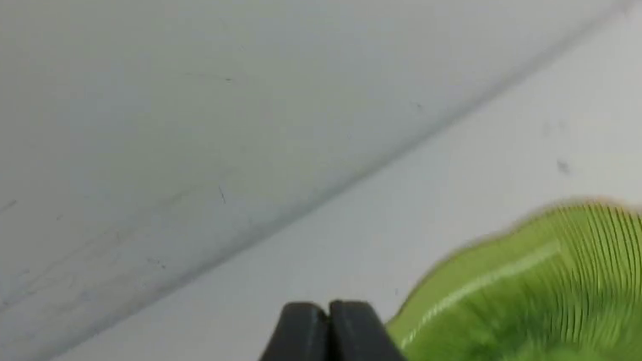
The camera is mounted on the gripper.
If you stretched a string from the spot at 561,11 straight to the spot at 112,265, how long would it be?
About 489mm
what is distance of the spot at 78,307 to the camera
About 756mm
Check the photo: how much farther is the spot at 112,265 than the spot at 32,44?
About 116mm
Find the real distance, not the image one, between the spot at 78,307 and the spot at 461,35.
About 453mm
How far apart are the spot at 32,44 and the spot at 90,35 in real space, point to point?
About 48mm
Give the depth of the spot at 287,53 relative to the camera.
About 679mm
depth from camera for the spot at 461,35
About 705mm
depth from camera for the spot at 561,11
About 715mm
